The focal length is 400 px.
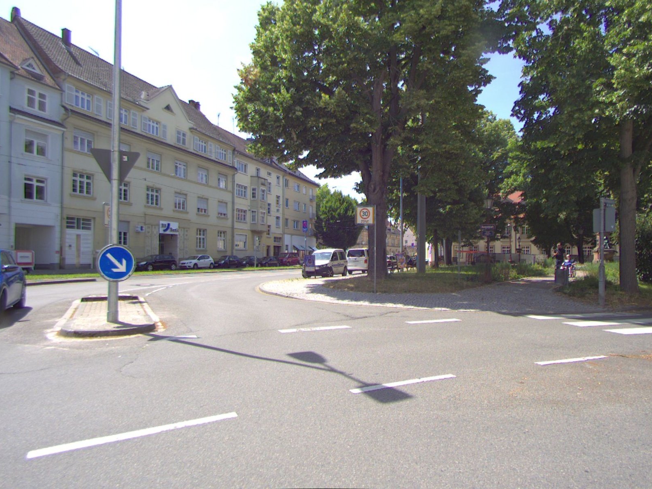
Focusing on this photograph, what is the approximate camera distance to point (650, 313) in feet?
35.9

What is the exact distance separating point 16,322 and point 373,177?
12340 mm

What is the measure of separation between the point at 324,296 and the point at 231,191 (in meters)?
41.6

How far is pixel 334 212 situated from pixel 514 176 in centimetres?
3196

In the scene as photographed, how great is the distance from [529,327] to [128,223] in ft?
121

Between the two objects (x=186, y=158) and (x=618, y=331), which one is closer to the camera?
(x=618, y=331)

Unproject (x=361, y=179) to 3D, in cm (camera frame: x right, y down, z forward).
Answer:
(146, -260, 1658)

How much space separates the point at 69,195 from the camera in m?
32.0

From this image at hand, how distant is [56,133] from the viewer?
31.1m

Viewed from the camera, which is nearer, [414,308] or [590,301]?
[414,308]

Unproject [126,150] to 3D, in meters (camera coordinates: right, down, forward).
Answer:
(-18.45, -8.38, 37.26)

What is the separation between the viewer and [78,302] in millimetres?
9944

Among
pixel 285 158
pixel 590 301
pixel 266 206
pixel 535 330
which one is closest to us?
pixel 535 330

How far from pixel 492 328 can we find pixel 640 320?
14.8 ft

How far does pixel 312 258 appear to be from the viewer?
949 inches

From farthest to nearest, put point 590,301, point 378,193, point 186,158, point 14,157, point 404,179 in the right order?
point 186,158 > point 14,157 > point 404,179 > point 378,193 > point 590,301

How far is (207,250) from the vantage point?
136 feet

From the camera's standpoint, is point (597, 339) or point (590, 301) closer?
point (597, 339)

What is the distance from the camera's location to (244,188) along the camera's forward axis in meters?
55.0

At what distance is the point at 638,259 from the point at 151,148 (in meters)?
39.6

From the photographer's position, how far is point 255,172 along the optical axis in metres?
55.8

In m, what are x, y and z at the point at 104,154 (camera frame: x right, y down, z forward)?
(-19.23, -7.51, 34.92)

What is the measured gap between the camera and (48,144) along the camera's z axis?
100 feet
